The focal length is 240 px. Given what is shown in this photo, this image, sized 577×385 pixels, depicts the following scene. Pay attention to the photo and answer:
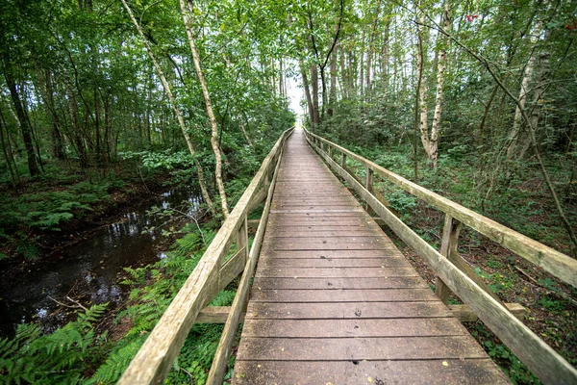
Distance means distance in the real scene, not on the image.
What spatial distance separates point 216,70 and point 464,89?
545cm

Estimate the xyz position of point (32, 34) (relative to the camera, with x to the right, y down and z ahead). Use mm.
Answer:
(-7855, -4848, 7277)

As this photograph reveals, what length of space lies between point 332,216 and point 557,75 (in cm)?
467

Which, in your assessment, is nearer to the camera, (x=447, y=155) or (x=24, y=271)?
(x=24, y=271)

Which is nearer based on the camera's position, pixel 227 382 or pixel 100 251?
pixel 227 382

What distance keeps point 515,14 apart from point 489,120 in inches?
151

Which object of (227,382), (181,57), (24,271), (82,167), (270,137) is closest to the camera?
(227,382)

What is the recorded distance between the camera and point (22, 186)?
29.8ft

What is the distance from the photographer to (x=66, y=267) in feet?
19.7

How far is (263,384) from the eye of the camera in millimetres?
1614

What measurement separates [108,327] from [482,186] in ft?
25.3

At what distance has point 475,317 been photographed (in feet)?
7.09

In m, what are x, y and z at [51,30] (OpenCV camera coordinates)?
(-7.71, -5.27, 7.73)

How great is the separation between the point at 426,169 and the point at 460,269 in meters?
6.27

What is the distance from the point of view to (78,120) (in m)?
10.2

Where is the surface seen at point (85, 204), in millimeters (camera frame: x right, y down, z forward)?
(-6953, 411, 8117)

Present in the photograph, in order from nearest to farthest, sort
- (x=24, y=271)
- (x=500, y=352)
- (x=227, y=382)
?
1. (x=227, y=382)
2. (x=500, y=352)
3. (x=24, y=271)

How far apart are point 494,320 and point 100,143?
626 inches

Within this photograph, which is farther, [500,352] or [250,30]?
[250,30]

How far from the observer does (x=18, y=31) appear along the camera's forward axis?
7.26 m

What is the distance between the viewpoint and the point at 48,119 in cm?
1047

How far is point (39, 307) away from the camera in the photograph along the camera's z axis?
4.73 metres

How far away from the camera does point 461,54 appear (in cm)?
557
